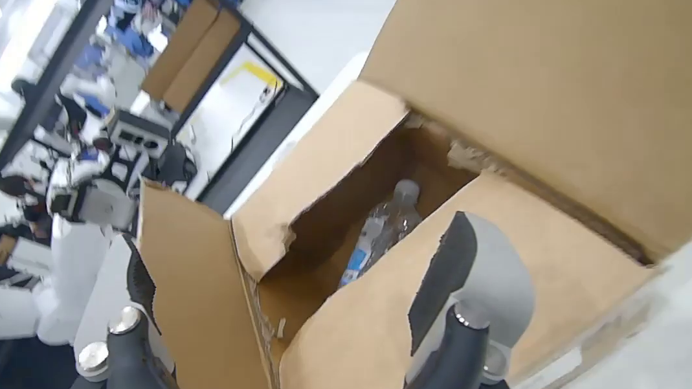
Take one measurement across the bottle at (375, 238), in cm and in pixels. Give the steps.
Real size ≈ 13.6 cm
Edge pixels: (342, 275), (419, 191)
Size in pixels = √((419 - 342)² + (275 - 191)²) = 114 px
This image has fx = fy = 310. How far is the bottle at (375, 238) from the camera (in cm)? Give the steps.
Distance from the camera = focal length · real size / size in pixels = 310 · 13.6 / 114 = 37.0 cm
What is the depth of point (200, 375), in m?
0.208
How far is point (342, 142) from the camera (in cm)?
31.1
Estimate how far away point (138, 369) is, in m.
0.066
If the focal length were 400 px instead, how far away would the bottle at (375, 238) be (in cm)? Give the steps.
Distance from the camera = focal length · real size / size in pixels = 400 · 13.6 / 114 = 47.7 cm
